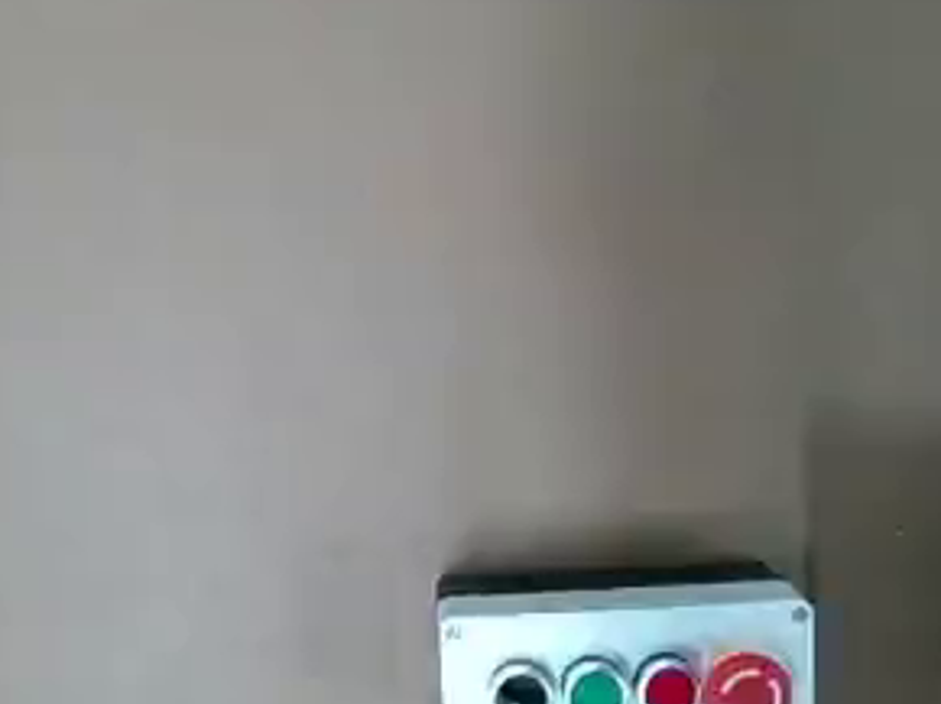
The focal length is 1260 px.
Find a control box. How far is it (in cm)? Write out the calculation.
Position in the image: (689, 660)
Edges: (441, 671), (811, 658)
Apparent span = sqrt((811 - 441)^2 + (671 - 658)^2) = 370 px
Actual span ≈ 16.7 cm
Depth = focal length * actual span / apparent span = 1260 * 16.7 / 370 = 56.9 cm
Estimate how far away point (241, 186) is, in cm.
61.5
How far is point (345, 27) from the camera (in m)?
0.603
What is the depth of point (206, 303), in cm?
62.4
